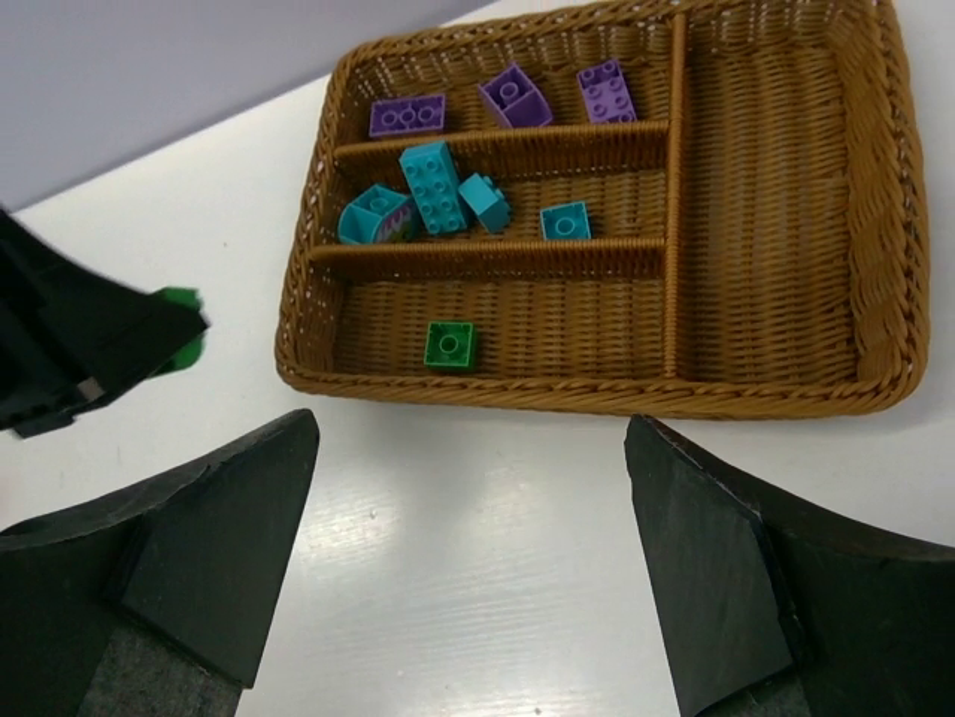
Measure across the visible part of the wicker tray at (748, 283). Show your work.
True size ≈ 39.9 cm
Edges: (302, 209), (924, 209)
Size in pixels = 924 - 302 = 622 px
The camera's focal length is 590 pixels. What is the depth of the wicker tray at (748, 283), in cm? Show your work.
Depth = focal length × true size / size in pixels = 590 × 39.9 / 622 = 37.8 cm
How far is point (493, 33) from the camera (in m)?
0.447
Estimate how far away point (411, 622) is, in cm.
39.1
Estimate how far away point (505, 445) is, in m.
0.406
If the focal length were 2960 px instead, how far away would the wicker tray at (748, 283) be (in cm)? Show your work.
Depth = focal length × true size / size in pixels = 2960 × 39.9 / 622 = 189.9 cm
